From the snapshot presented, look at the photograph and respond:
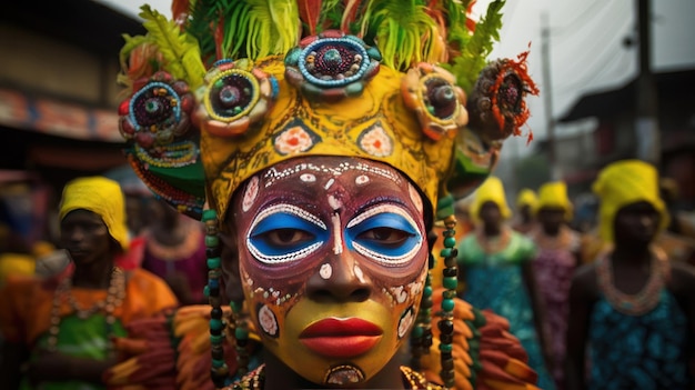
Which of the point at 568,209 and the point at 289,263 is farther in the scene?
the point at 568,209

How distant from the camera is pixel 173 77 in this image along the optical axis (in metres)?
1.91

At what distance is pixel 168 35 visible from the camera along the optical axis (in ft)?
6.26

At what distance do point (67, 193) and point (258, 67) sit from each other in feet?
2.50

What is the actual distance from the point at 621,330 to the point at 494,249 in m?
2.16

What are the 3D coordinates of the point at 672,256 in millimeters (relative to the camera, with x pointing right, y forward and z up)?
(2959, 5355, -556)

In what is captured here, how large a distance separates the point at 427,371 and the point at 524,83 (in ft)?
3.65

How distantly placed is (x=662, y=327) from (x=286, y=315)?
2706mm

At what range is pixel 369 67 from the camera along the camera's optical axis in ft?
5.64

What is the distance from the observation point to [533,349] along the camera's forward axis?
16.4 feet

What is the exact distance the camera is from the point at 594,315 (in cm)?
362

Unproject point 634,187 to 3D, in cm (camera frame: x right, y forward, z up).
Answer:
(179, 367, 5)

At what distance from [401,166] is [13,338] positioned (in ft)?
8.77

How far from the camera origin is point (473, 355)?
234cm

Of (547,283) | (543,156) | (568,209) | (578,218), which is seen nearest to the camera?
(547,283)

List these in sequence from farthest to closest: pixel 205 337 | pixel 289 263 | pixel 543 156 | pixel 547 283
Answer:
pixel 543 156
pixel 547 283
pixel 205 337
pixel 289 263

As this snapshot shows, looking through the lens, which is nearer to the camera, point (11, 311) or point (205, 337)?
point (205, 337)

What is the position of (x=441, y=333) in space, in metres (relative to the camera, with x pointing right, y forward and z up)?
(0.32, 2.02, -0.48)

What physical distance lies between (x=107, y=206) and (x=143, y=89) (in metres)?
0.43

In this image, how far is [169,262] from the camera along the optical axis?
529cm

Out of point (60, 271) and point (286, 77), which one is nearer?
point (286, 77)

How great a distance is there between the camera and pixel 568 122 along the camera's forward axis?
2827cm

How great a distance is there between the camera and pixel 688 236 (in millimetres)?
6730
